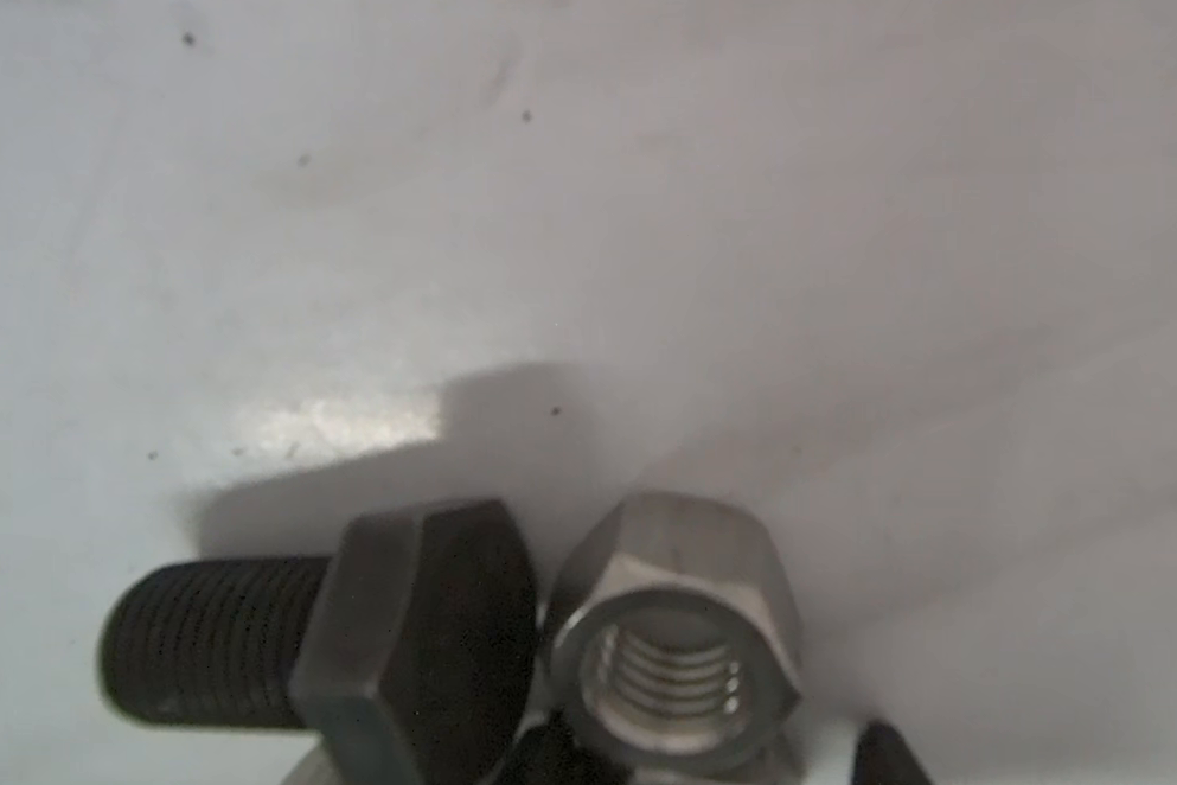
If this photo were mirrored left-to-right, would the shiny silver nut at (675, 633) then appear to the right of the black screw at (208, 629)?
no
Scanning the image column by column from left to right, which do you reach first, the shiny silver nut at (675, 633) or the black screw at (208, 629)?
the black screw
